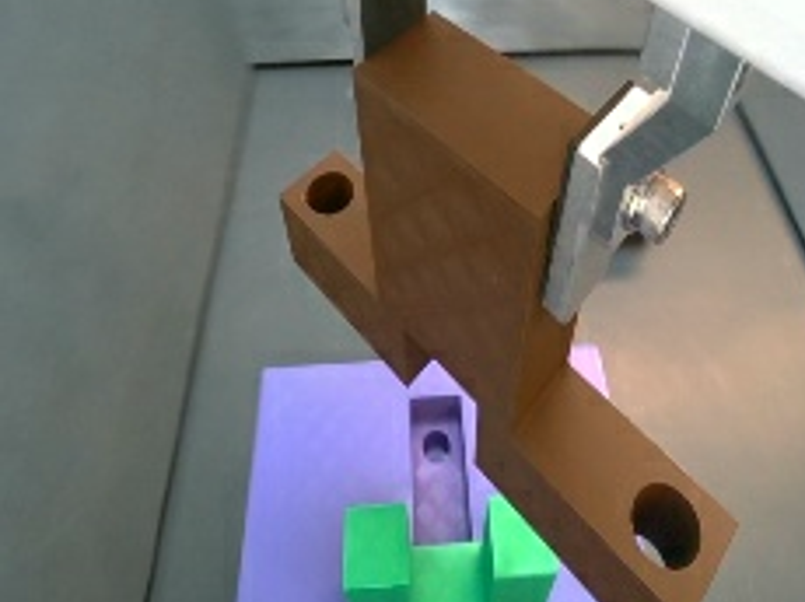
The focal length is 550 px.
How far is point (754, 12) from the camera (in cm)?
6.2
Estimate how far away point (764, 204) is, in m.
0.526
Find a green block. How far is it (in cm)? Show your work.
Location: (379, 537)
Edges: (344, 568), (411, 568)
Apparent span = 411 - 344 = 67 px
Physical span ≈ 3.1 cm
Distance from the camera = focal length * physical span / apparent span = 550 * 3.1 / 67 = 25.4 cm
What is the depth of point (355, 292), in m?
0.224
